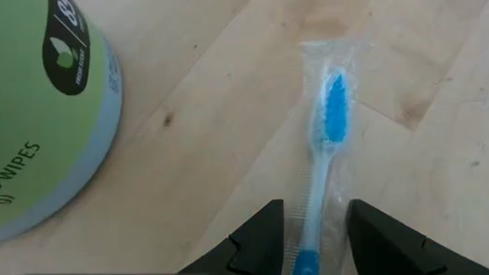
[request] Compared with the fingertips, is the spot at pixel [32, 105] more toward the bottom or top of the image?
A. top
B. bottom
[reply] A
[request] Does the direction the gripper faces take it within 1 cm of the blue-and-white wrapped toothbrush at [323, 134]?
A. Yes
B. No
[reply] B
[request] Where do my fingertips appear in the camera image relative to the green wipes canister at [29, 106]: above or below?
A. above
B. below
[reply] B
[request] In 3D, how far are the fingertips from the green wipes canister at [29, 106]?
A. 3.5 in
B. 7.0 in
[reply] A
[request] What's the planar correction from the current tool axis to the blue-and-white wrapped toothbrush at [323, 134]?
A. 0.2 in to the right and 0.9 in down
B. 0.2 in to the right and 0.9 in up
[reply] B
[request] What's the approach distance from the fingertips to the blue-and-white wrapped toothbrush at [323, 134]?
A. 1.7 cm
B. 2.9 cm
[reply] A
